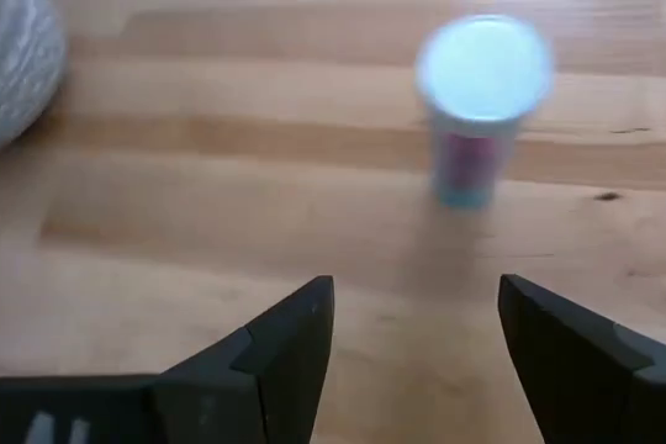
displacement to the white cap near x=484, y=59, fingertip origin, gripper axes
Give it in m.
right by 0.010; up by 0.058; back by 0.007

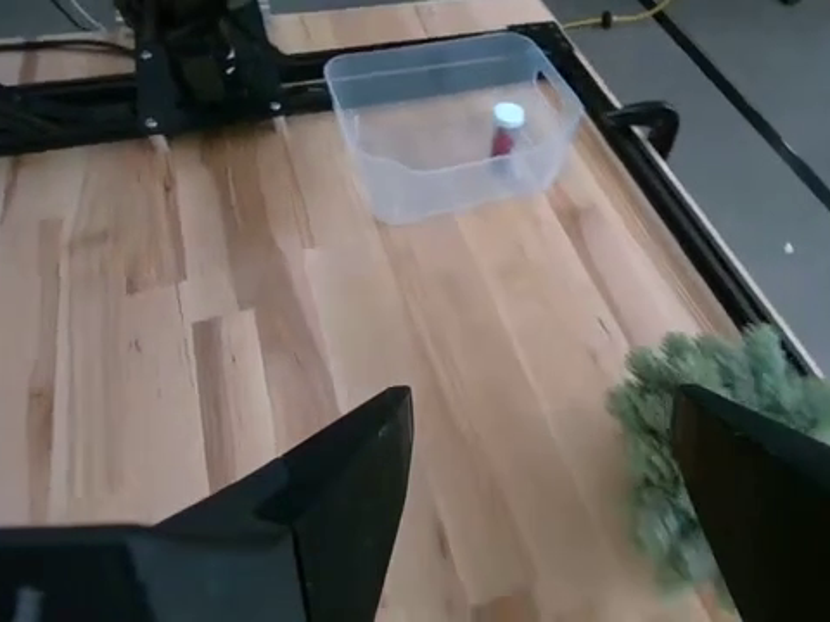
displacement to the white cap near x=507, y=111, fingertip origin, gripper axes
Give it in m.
left by 0.002; up by 0.046; forward by 0.420

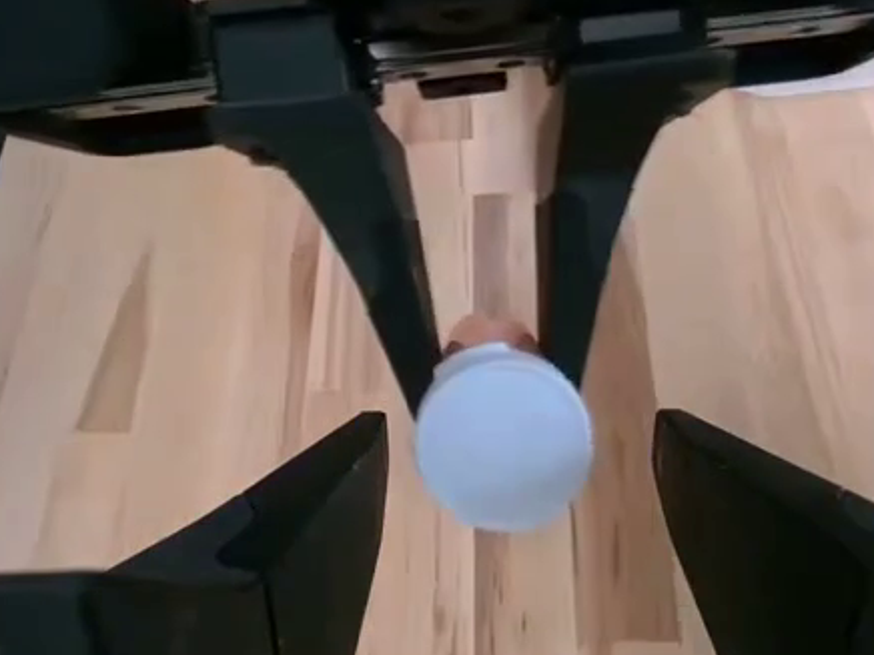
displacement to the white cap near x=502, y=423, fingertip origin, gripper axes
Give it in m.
left by 0.005; up by 0.007; back by 0.008

